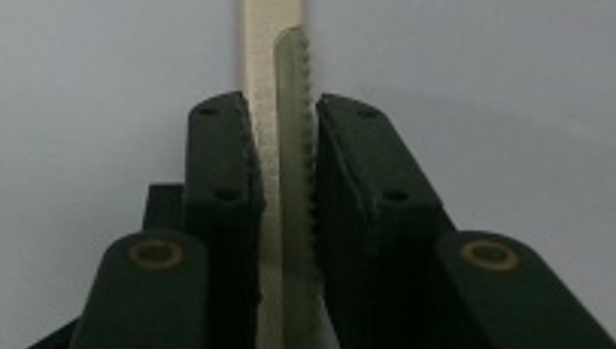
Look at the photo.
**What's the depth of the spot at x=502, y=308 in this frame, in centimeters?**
Maybe 6.5cm.

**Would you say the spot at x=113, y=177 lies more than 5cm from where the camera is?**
yes

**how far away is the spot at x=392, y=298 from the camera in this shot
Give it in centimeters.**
The spot at x=392, y=298 sits about 7.7cm away.

